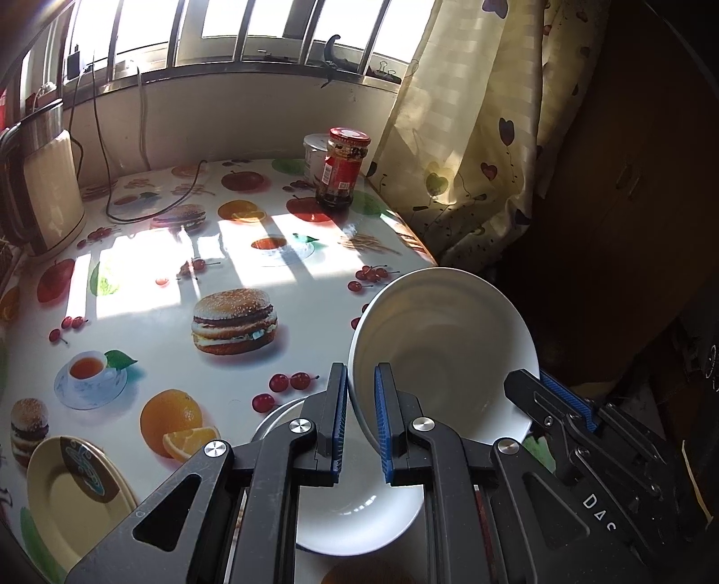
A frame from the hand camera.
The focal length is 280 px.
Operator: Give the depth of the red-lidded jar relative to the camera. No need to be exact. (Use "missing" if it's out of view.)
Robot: 15 inches
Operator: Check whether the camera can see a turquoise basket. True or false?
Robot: false
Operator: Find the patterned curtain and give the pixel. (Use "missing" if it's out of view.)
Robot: (x=472, y=126)
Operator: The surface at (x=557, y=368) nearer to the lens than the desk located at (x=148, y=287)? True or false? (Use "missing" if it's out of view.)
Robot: false
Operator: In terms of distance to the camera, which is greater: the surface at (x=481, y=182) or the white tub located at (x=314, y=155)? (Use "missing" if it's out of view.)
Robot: the surface at (x=481, y=182)
